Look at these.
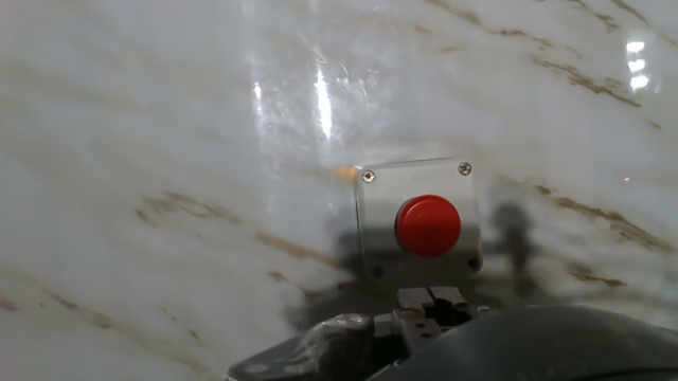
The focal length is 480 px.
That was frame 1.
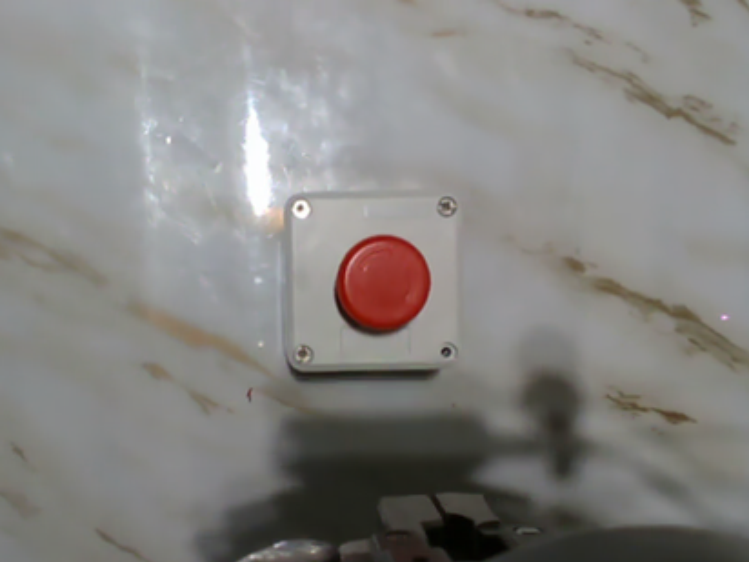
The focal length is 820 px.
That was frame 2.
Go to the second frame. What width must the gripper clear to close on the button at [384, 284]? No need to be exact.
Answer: 0.03 m
